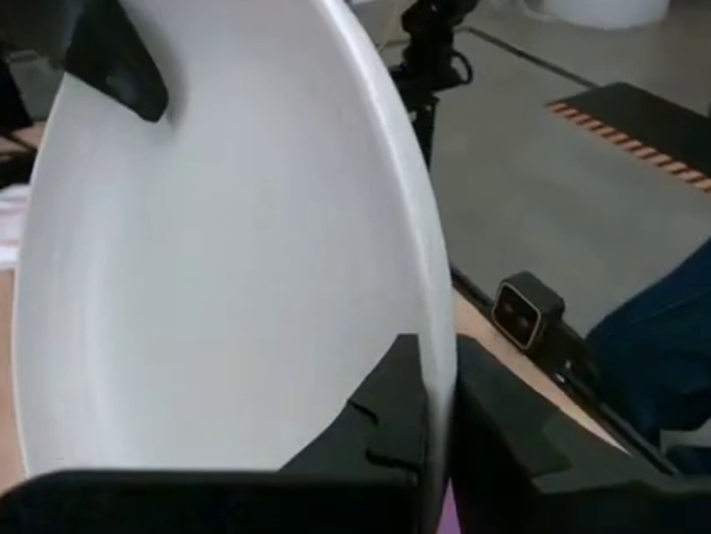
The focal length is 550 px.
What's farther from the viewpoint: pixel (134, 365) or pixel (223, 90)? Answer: pixel (134, 365)
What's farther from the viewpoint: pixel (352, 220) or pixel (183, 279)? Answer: pixel (183, 279)
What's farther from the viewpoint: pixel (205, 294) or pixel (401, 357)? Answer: pixel (205, 294)
